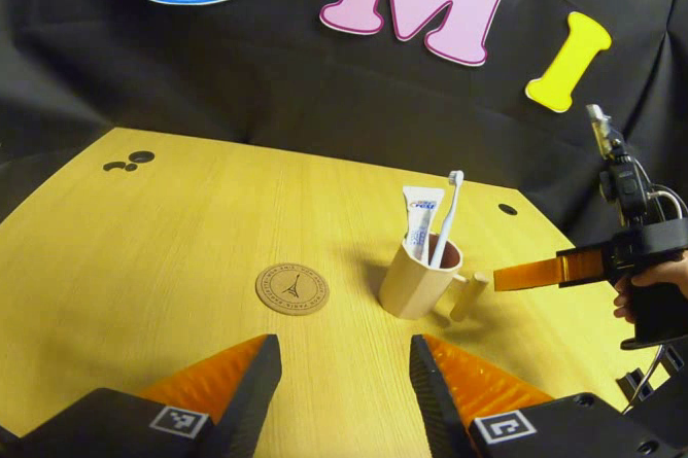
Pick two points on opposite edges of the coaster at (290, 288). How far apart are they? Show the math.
Real size ≈ 9.0 cm
Opposite edges: (255, 289), (329, 289)
Size in the image = 329 - 255 = 74 px
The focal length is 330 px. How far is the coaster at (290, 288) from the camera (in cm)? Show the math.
Distance from the camera = focal length × real size / size in the image = 330 × 9.0 / 74 = 40.1 cm
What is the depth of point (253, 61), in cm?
57.8
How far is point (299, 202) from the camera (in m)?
0.561
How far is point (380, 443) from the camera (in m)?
0.224
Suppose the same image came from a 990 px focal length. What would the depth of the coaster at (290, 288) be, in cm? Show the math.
Distance from the camera = focal length × real size / size in the image = 990 × 9.0 / 74 = 120.4 cm
